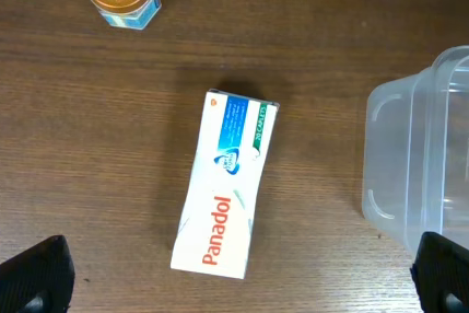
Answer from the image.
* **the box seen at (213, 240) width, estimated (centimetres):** 4.5
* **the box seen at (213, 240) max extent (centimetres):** 11.9
